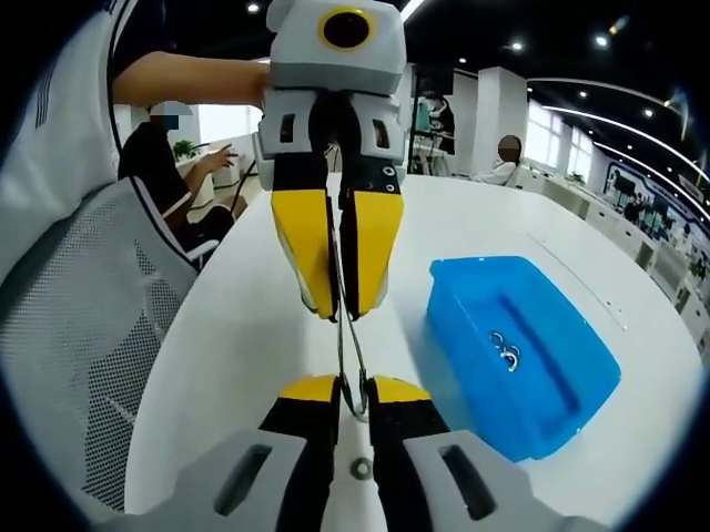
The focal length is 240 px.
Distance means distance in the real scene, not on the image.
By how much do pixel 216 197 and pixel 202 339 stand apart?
3.643m

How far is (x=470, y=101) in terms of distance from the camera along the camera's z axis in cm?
316.2

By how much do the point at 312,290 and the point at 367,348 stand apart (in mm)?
115

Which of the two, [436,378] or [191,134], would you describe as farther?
[191,134]

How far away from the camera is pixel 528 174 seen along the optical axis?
231.6 centimetres

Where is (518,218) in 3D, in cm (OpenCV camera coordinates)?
(39.8, -13.0, 47.1)

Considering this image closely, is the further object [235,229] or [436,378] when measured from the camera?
[235,229]

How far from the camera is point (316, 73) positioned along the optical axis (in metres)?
0.095

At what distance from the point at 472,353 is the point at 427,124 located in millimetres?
1981

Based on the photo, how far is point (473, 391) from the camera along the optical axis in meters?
0.130

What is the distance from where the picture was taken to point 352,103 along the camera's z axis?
0.109 m

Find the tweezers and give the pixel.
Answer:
(345,334)

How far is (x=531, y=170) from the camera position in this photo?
2280 millimetres

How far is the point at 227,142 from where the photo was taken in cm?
339.2

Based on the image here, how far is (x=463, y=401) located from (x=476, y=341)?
0.161 ft

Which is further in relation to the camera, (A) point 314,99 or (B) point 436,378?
(B) point 436,378

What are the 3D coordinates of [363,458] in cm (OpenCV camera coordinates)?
(0.3, 11.1, 10.7)

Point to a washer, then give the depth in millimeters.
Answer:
(361, 469), 100 millimeters

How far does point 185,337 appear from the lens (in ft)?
0.550
